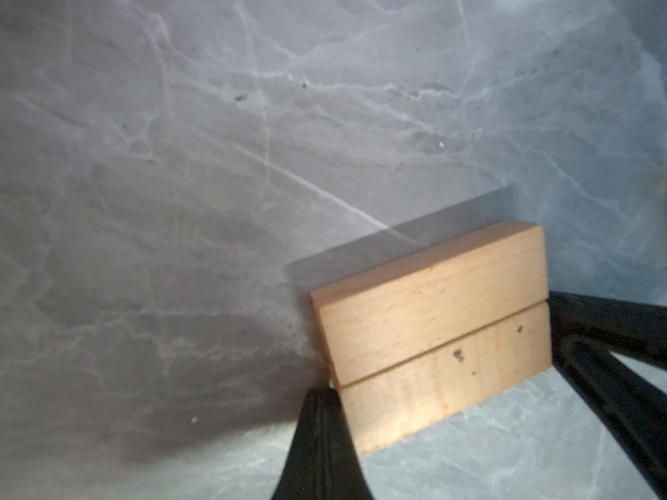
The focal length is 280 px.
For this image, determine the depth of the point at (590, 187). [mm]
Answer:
112 mm
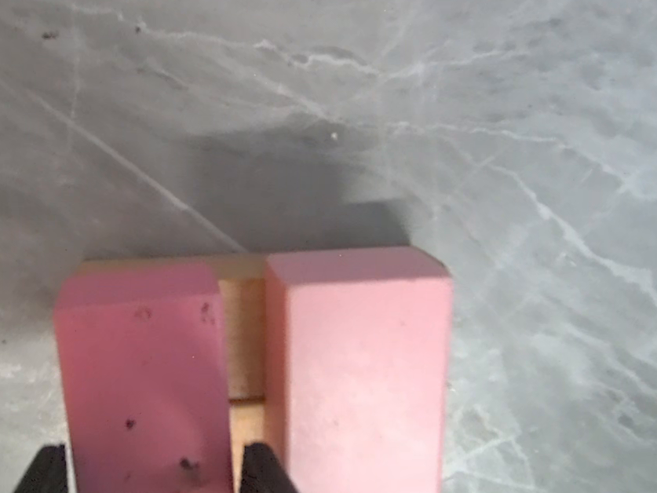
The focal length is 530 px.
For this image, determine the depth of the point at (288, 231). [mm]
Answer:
122 mm
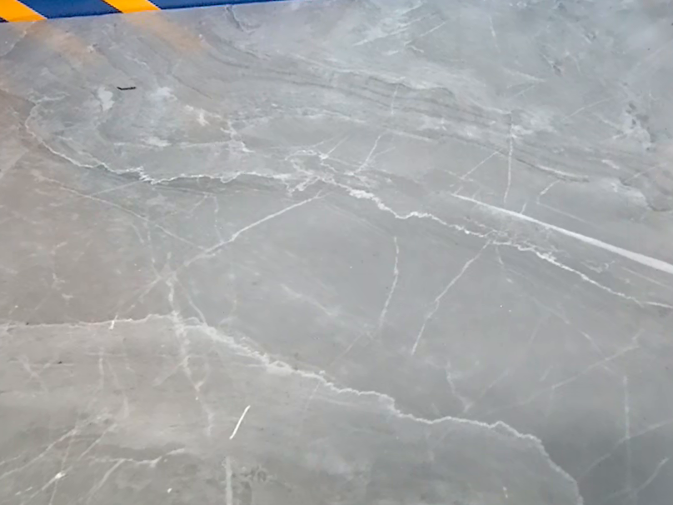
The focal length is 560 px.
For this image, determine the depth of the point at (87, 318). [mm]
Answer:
243 mm
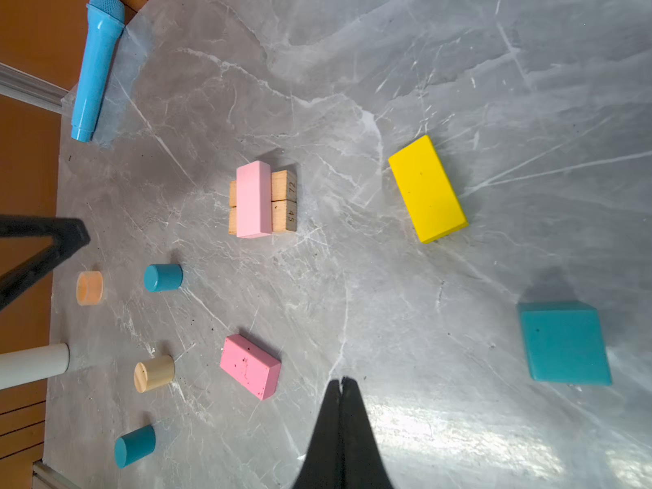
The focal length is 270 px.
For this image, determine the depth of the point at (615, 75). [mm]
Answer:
134 mm
